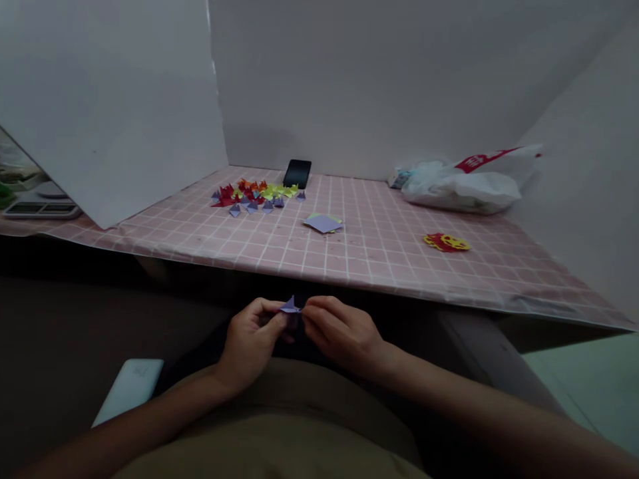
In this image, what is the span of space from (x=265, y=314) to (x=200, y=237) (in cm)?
25.0

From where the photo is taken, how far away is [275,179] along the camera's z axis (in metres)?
0.69

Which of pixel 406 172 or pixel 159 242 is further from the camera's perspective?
pixel 406 172

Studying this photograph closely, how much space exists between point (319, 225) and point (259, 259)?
18.9 centimetres

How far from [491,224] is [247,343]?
2.332 ft

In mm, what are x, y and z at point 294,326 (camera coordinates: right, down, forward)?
(-35, 154, 270)

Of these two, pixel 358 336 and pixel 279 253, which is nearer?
pixel 358 336

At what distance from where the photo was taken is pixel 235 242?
1.291ft

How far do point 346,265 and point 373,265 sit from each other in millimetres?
51

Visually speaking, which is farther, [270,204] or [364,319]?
[270,204]

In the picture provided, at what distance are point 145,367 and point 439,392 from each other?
485 millimetres

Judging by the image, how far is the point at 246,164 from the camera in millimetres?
830

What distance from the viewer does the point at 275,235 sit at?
436 millimetres

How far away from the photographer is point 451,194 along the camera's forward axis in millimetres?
652

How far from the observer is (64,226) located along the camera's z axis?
0.33 m

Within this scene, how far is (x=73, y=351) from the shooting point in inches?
19.35

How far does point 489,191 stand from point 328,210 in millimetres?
393

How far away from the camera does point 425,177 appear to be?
0.72 metres

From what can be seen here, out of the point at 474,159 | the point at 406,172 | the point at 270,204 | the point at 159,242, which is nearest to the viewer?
the point at 159,242

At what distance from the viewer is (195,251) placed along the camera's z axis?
35.2 cm

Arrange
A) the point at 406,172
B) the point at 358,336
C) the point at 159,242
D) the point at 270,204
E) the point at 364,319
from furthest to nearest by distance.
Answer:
1. the point at 406,172
2. the point at 270,204
3. the point at 159,242
4. the point at 364,319
5. the point at 358,336

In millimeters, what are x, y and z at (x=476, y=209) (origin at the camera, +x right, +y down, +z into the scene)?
(439, -111, 696)

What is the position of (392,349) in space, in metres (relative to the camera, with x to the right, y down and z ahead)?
(0.083, 0.172, 0.260)
